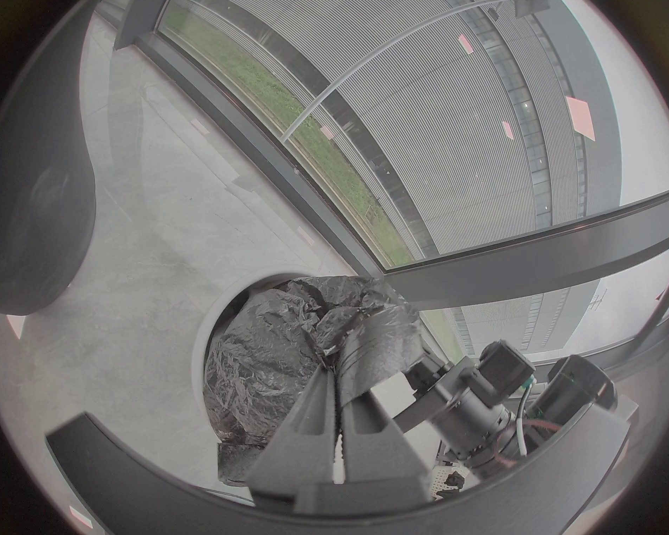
Operator: farther from camera: the spot at pixel (x=196, y=410) or the spot at pixel (x=472, y=265)?
Robot: spot at pixel (x=472, y=265)
Operator: farther from camera: the spot at pixel (x=270, y=247) or the spot at pixel (x=327, y=230)?
Robot: spot at pixel (x=327, y=230)
Operator: What's the camera's distance to the spot at pixel (x=492, y=221), in inches? Digits only.
Robot: 16.8
Operator: the depth at the spot at pixel (x=437, y=296), in inches? Digits only.
Robot: 20.4
